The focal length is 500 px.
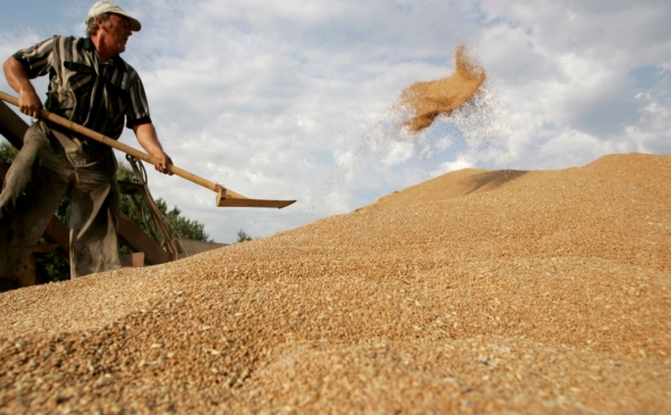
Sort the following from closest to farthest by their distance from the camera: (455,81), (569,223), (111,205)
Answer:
(111,205) → (569,223) → (455,81)

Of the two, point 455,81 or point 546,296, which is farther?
point 455,81

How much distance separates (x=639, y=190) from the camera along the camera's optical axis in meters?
5.27

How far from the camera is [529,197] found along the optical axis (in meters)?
5.39

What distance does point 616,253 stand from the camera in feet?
10.8

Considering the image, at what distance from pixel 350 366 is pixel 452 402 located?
1.04ft

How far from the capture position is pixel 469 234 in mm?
4348

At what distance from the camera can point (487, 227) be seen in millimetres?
4496

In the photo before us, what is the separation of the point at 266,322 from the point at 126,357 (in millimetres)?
479

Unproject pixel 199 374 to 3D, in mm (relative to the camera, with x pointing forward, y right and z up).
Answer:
(1476, -404, -495)

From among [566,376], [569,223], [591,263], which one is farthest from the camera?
[569,223]

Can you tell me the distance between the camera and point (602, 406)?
116cm

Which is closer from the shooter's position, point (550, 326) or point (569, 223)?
point (550, 326)

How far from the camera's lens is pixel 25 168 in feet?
10.1

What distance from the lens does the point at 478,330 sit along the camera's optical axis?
77.4 inches

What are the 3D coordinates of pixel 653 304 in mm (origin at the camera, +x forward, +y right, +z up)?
(2178, 1395, -427)

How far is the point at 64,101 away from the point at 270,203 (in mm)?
1508

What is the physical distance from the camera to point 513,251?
3598mm

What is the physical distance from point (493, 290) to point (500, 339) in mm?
762

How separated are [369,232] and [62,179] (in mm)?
2561

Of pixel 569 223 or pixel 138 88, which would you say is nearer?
pixel 138 88

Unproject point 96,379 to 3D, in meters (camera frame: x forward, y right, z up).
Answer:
(1.40, -0.67, -0.49)

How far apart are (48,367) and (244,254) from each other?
2078mm
